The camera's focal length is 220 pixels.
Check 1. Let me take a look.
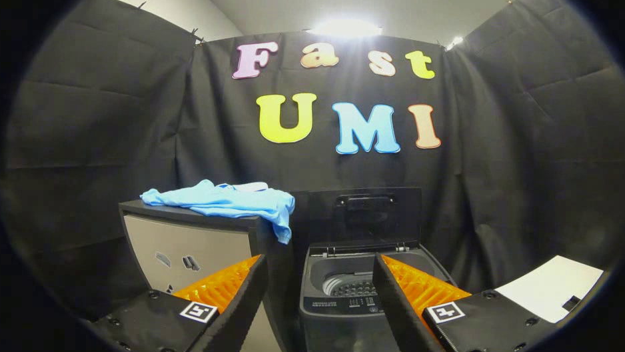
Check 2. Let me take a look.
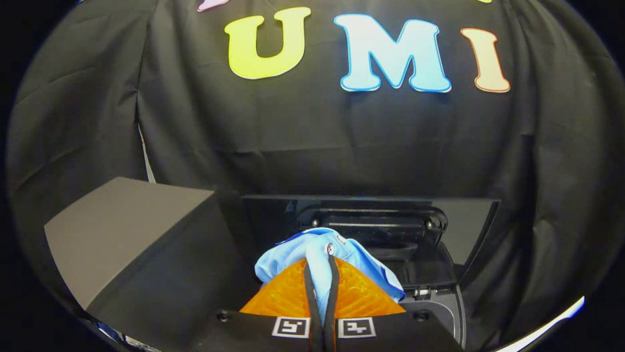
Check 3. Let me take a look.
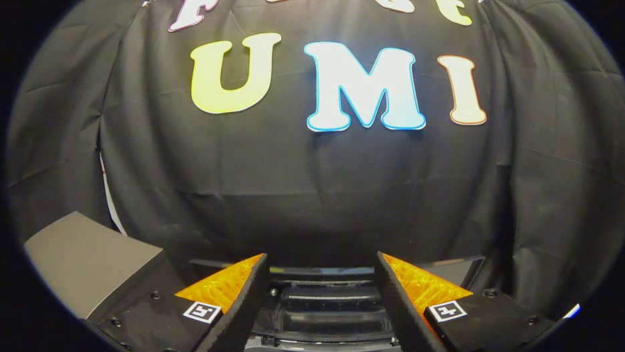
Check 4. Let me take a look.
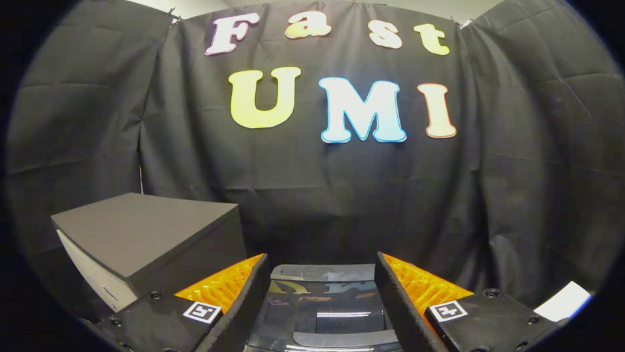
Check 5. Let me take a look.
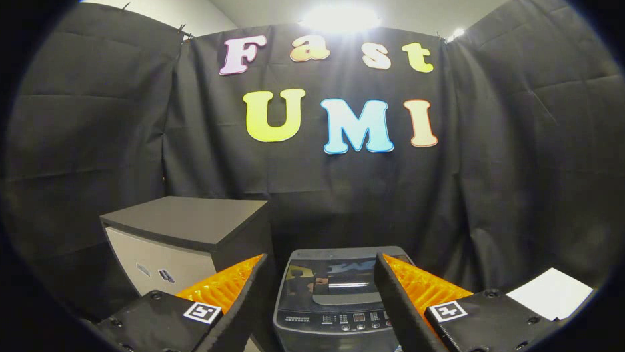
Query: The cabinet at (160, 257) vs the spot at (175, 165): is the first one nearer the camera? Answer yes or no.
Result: Yes.
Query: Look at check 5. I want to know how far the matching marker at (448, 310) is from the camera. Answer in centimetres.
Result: 5.9 centimeters.
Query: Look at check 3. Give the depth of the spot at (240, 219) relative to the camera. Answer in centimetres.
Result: 64.6 centimeters.
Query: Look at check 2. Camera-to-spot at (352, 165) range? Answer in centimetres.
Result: 66.8 centimeters.
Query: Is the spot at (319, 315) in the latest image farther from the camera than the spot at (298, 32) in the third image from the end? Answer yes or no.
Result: No.
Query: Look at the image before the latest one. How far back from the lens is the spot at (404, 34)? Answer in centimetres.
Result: 82.1 centimeters.
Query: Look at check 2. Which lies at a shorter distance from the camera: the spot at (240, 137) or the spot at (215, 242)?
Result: The spot at (215, 242).
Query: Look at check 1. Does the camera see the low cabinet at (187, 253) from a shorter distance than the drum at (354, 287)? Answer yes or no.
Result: Yes.
